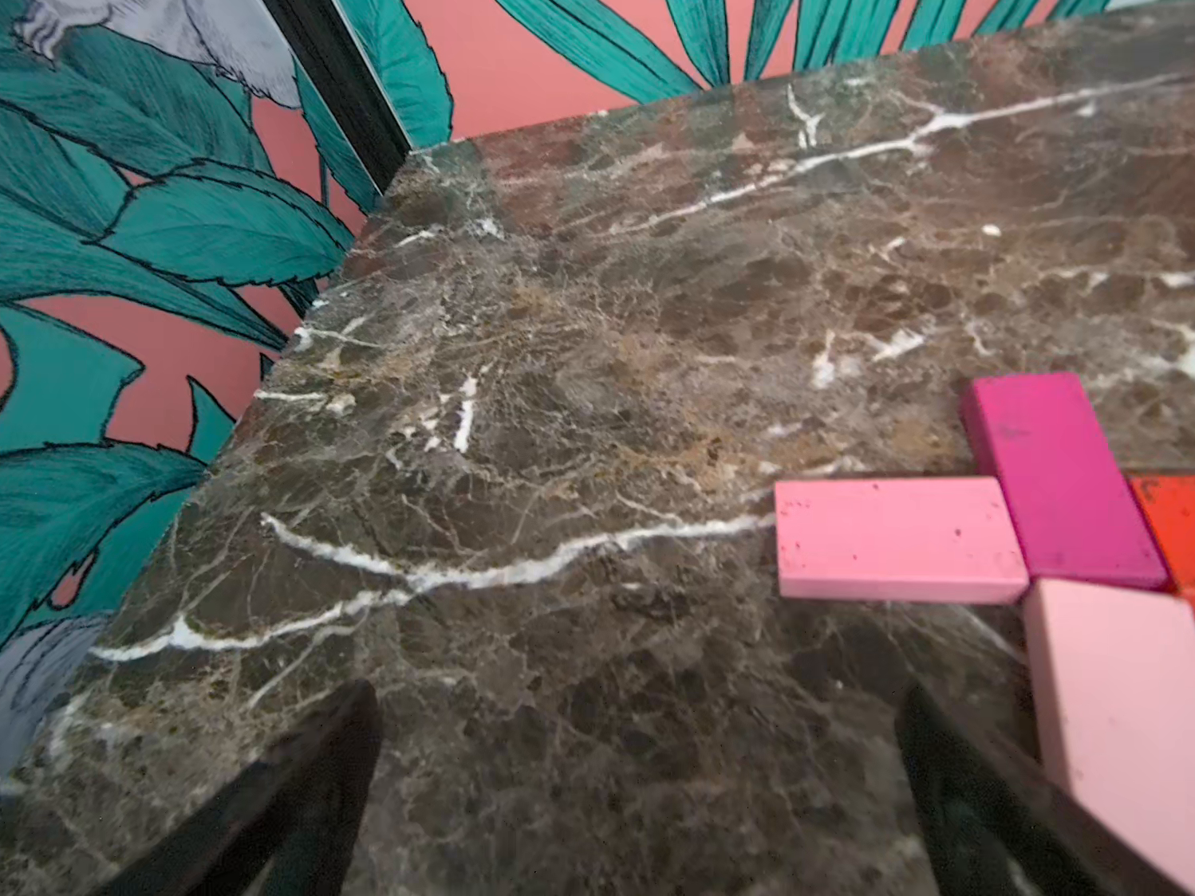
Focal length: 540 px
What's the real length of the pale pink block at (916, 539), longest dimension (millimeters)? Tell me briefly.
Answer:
The estimate for the length of the pale pink block at (916, 539) is 61 mm.
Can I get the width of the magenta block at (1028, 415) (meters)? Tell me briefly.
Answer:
Edge to edge, the magenta block at (1028, 415) spans 0.033 m.
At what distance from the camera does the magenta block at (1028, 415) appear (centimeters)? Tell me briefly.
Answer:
The magenta block at (1028, 415) is at a depth of 15.9 cm.
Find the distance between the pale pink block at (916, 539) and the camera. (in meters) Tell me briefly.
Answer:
In this image, the depth of the pale pink block at (916, 539) is roughly 0.146 m.
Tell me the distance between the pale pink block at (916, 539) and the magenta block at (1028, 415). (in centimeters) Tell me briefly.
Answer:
Straight-line distance, the pale pink block at (916, 539) to the magenta block at (1028, 415): 5.3 cm.
